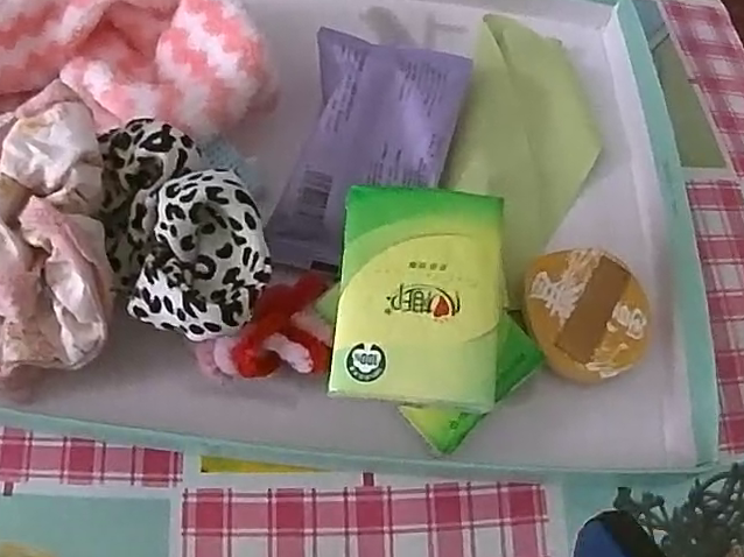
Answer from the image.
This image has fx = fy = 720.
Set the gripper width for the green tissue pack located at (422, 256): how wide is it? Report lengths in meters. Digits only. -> 0.047
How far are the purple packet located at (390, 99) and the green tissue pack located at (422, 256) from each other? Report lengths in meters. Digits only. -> 0.084
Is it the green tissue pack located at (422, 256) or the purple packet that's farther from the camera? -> purple packet
